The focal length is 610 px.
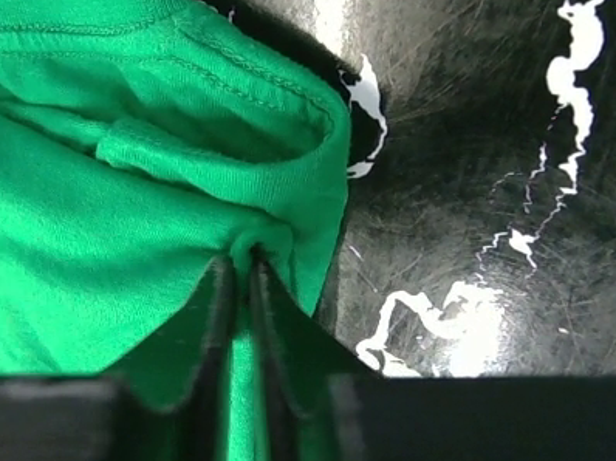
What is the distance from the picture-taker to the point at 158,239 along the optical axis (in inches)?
5.91

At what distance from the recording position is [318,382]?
78 mm

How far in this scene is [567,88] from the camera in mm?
111

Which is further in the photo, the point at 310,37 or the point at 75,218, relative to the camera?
the point at 75,218

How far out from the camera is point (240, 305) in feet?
0.455

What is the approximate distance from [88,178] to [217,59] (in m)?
0.051

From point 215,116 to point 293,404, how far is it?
0.087 meters

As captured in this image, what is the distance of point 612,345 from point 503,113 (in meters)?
0.058

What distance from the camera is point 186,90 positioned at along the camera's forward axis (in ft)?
0.458

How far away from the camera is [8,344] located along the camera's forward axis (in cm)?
20.9

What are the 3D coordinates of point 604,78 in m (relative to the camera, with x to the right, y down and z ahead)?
(0.050, -0.026, 0.107)

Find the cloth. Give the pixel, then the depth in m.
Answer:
(27, 204), 0.159 m

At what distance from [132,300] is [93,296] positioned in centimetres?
1.3

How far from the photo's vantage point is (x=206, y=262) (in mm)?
147

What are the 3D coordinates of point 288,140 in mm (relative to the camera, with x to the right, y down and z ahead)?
(-5, -21, 137)

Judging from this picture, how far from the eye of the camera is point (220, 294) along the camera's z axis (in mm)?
119
